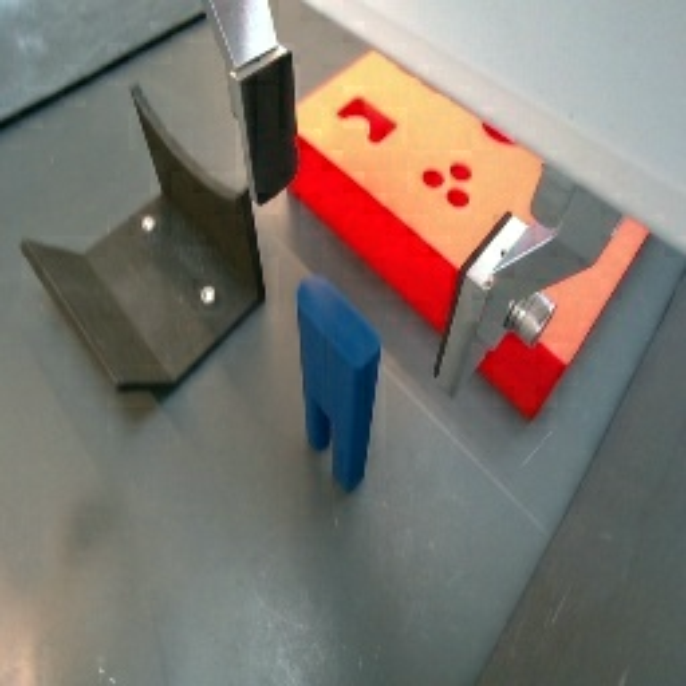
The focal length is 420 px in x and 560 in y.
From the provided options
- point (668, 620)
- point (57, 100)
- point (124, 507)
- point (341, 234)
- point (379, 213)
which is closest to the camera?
point (668, 620)

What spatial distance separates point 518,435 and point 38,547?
0.906 feet

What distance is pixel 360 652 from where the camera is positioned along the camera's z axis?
0.668ft

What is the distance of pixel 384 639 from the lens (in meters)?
0.206

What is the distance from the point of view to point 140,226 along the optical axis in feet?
1.044

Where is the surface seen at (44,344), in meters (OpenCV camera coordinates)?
(-0.197, 0.001, 0.281)

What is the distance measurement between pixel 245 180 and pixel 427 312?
0.177 meters

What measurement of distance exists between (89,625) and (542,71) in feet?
0.831

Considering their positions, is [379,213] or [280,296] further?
[280,296]

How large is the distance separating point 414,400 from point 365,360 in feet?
0.375

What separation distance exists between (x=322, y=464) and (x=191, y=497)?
0.076m

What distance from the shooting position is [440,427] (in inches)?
10.04

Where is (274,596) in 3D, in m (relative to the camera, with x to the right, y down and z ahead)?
(-0.031, 0.098, 0.215)

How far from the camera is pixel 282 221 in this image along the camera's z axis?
331 mm

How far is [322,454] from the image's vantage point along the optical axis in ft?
0.813

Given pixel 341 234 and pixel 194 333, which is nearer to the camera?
pixel 194 333

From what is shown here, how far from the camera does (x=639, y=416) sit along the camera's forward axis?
0.783 ft

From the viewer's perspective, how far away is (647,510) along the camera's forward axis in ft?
0.653

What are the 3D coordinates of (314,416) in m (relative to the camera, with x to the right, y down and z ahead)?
(-0.011, 0.030, 0.225)

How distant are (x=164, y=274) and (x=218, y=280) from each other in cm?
3.9

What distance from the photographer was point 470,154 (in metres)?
0.289

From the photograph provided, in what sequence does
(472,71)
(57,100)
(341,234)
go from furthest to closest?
(57,100) > (341,234) > (472,71)

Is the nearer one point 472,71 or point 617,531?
point 472,71
